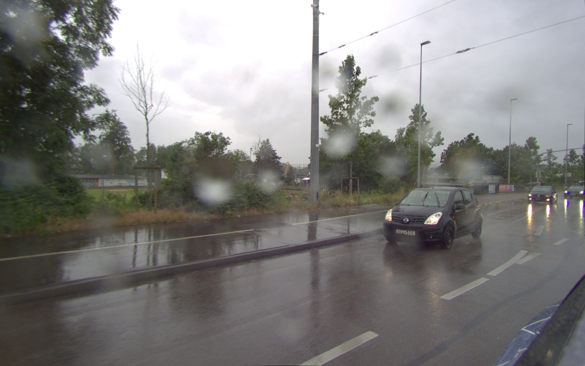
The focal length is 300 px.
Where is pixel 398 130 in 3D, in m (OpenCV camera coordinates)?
(27.93, -11.84, 76.89)

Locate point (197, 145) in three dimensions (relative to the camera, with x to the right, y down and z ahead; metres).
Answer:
(-3.27, -1.17, 10.89)

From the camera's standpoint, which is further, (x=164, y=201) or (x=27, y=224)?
(x=164, y=201)

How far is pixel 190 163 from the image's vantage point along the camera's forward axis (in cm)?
1050

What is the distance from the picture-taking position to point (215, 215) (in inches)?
420

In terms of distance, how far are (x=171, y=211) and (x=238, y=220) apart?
246cm

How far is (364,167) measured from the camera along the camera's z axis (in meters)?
59.4

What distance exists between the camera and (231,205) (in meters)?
11.3

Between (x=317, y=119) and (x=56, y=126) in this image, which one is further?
(x=317, y=119)

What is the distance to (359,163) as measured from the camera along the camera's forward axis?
58.8 m

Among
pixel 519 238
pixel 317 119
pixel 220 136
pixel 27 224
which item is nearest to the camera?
pixel 27 224

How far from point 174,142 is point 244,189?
313cm

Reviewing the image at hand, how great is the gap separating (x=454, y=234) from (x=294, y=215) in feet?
23.2

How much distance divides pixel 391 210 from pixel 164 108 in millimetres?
7830

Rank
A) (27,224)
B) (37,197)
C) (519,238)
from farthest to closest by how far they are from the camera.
1. (519,238)
2. (37,197)
3. (27,224)

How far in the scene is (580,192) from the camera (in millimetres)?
35015

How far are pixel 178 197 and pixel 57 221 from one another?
12.4ft

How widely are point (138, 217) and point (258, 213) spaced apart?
4.25 m

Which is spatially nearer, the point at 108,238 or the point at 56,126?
the point at 108,238

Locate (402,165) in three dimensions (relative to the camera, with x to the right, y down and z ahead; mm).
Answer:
(24749, -2967, 65714)

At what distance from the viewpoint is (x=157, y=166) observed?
10.3m

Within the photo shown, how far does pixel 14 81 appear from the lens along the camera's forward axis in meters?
7.09

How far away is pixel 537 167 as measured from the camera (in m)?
48.5
